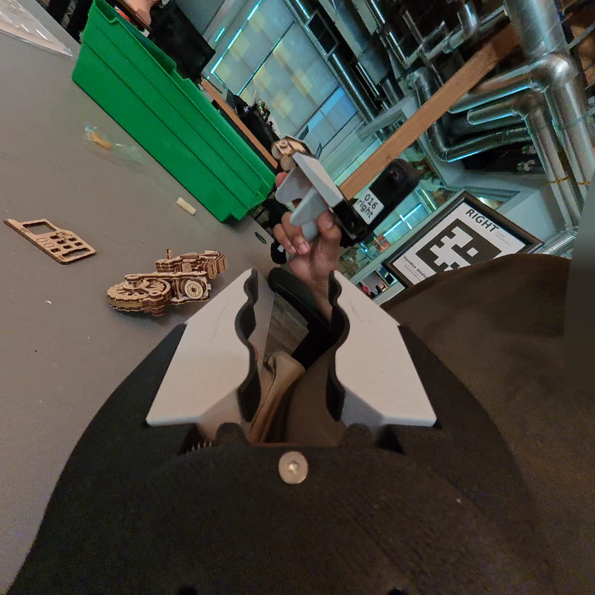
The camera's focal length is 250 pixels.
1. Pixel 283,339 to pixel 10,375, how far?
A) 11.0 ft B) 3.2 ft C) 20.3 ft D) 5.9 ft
D) 5.9 ft
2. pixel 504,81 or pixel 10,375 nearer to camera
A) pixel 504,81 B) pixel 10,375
B) pixel 10,375
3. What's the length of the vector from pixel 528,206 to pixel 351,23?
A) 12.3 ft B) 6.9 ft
A) 12.3 ft
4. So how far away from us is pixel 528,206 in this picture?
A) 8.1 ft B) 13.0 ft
A) 8.1 ft
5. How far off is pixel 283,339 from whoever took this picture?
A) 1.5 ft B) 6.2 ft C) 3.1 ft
B) 6.2 ft
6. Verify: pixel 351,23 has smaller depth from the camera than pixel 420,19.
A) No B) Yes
A) No
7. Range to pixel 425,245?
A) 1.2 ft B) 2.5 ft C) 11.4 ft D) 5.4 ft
B) 2.5 ft
